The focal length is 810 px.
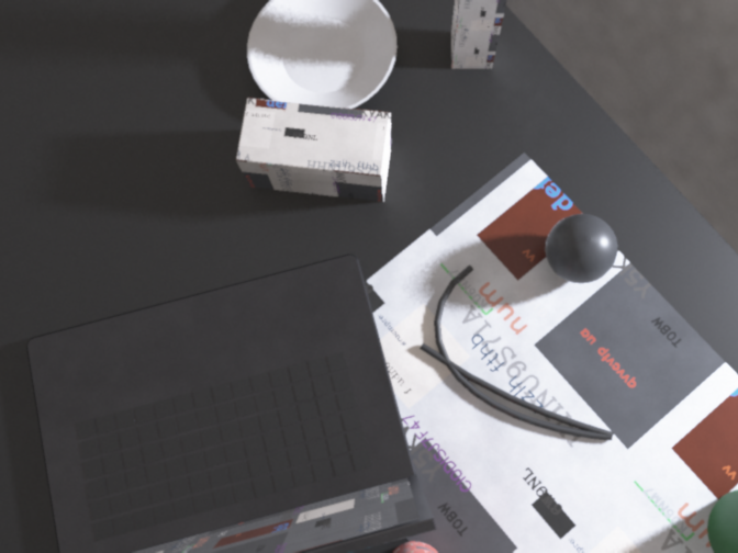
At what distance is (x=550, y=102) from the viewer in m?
0.847

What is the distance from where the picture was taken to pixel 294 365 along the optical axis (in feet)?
2.546

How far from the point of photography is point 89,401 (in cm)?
77.7

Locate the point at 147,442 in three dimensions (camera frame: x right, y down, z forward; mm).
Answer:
(-210, 158, 765)

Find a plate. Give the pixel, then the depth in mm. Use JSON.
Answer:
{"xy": [322, 51], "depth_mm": 867}

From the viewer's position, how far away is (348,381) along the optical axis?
770 mm

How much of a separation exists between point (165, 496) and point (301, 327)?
201 mm

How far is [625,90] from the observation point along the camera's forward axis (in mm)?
1302

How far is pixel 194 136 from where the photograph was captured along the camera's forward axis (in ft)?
2.800

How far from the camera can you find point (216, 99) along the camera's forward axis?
2.831ft

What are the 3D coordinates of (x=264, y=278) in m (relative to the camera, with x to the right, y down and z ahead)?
(-0.104, 0.002, 0.800)

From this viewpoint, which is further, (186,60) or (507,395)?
(186,60)

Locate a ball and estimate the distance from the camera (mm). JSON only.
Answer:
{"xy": [581, 248], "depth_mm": 740}

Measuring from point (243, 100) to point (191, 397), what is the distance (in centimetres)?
31.8

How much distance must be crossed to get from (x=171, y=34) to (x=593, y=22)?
2.254 ft

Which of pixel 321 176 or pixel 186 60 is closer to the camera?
pixel 321 176

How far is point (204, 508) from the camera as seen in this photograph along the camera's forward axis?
29.41 inches

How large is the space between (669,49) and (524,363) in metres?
0.603
